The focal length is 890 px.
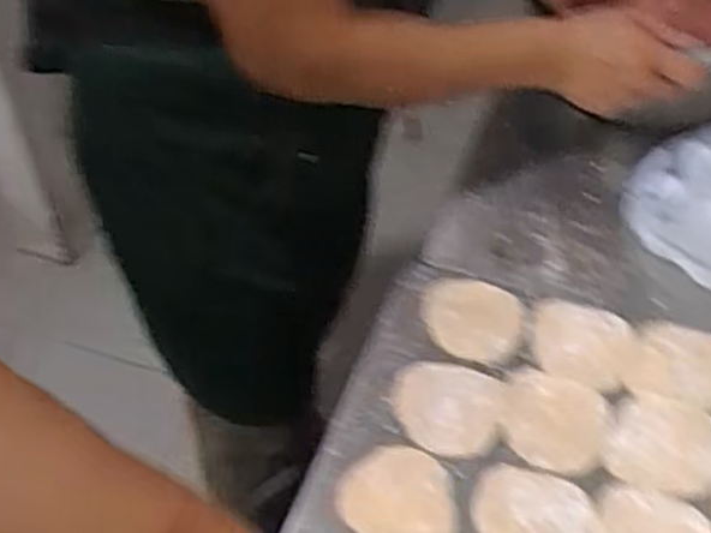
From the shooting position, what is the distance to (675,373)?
2.140 ft

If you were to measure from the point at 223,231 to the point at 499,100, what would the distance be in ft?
0.942

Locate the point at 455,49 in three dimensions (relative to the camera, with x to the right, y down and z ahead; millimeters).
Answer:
(78, -169, 689)

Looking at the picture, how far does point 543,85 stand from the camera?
74.5 centimetres

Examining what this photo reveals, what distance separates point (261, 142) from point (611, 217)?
306 millimetres

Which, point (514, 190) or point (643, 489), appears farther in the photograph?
point (514, 190)

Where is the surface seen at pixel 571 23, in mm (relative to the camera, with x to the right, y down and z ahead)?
(173, -195, 707)

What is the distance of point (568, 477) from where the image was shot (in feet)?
1.976

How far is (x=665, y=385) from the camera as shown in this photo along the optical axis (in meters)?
0.643

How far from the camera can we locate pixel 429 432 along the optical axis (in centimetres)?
62.9

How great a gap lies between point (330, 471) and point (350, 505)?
31mm

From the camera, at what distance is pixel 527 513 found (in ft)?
1.904

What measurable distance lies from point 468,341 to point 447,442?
0.085 m

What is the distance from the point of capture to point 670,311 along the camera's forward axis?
693mm

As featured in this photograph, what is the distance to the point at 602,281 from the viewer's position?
71.8cm

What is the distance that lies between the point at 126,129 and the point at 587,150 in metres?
0.423

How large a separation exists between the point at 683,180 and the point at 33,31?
0.608 meters

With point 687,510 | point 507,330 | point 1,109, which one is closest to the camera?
point 687,510

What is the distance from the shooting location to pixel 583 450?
2.010 feet

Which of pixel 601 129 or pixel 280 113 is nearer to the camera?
pixel 280 113

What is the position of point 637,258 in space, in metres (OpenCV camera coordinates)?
(0.233, -0.006, 0.727)

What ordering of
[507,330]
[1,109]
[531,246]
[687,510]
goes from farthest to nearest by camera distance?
1. [1,109]
2. [531,246]
3. [507,330]
4. [687,510]

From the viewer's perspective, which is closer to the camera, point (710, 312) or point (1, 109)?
point (710, 312)
